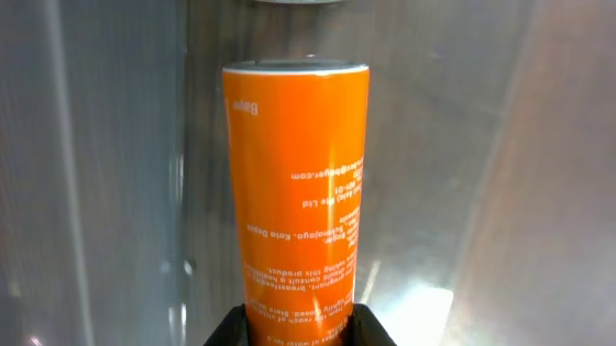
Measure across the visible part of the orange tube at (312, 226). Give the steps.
Actual size ≈ 2.6 cm
Endpoints: (238, 226), (358, 226)
Size in the image = 358 − 238 = 120 px
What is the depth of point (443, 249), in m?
0.151
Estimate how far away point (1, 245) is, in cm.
13.1
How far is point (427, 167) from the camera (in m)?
0.136
